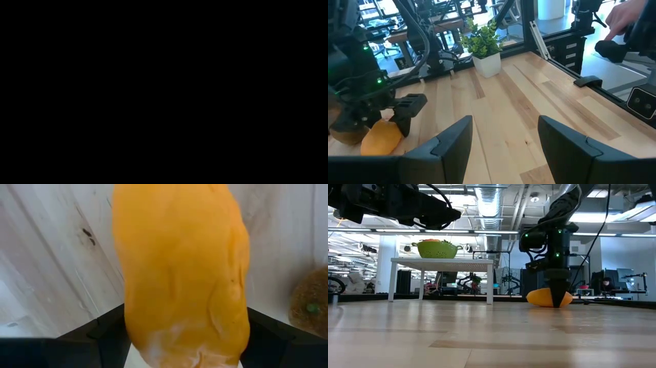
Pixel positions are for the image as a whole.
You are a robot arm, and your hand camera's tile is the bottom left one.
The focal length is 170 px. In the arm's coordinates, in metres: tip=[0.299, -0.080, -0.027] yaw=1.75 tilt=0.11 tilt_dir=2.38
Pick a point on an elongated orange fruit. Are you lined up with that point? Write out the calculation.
Elongated orange fruit: pixel (179, 270)
Where the gripper would land: (180, 305)
Error right in the image ≈ -0.009 m
Error up in the image ≈ 0.034 m
Image right, in the arm's axes = (cos(yaw), sin(yaw)) = (cos(1.75), sin(1.75)) = (-0.178, 0.984)
Image up, in the arm's axes = (-sin(yaw), cos(yaw)) = (-0.984, -0.178)
Move = error right · image right + error up · image up = -0.009 · (-0.178, 0.984) + 0.034 · (-0.984, -0.178) = (-0.032, -0.015) m
Goal = tip + move = (0.299, -0.080) + (-0.032, -0.015) = (0.267, -0.095) m
Distance to move = √((-0.032)² + (-0.015)²) = 0.035 m
Lined up (within 0.02 m)? 0.035 ≥ 0.02, so no
